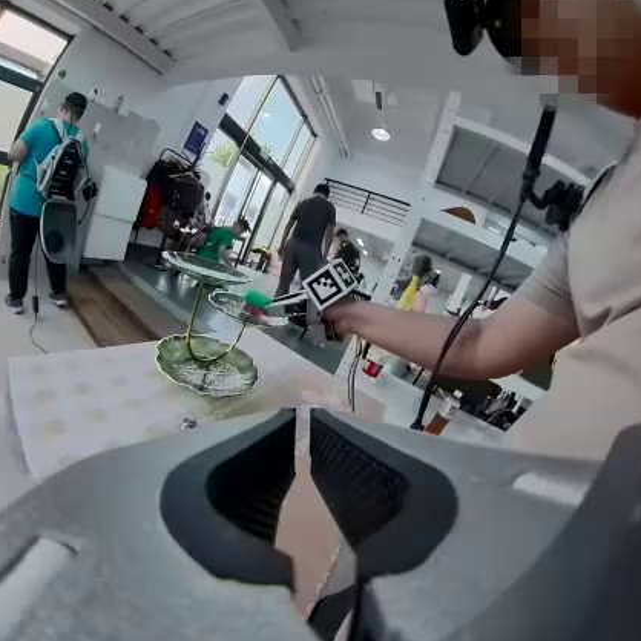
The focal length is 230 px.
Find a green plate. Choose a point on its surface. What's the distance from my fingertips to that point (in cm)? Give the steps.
Where the fingertips would meet: pixel (324, 403), depth ≈ 11.0 cm
Green plate: pixel (210, 272), depth ≈ 41.8 cm
Forward = object depth − fingertip depth = 41.8 − 11.0 = 30.8 cm
Right of the fingertips ≈ -19.3 cm
Down from the fingertips ≈ -10.0 cm
Total distance = √(forward² + right² + down²) = √(30.8² + (-19.3)² + (-10.0)²) = 37.7 cm
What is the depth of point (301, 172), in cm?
621.9
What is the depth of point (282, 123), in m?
4.815
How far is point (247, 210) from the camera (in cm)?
511.2
